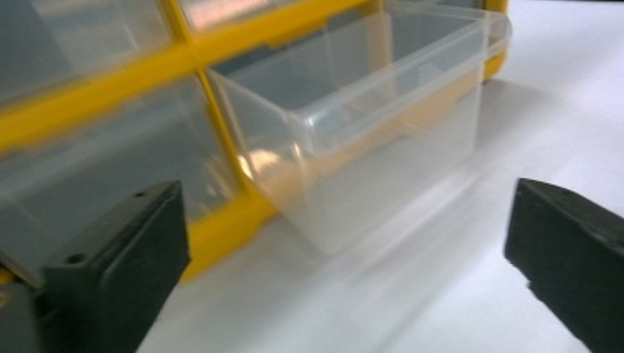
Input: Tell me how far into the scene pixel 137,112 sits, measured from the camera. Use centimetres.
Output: 15.9 cm
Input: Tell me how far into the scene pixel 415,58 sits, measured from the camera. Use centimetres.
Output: 14.0 cm
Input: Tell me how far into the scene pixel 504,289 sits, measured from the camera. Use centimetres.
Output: 17.1 cm
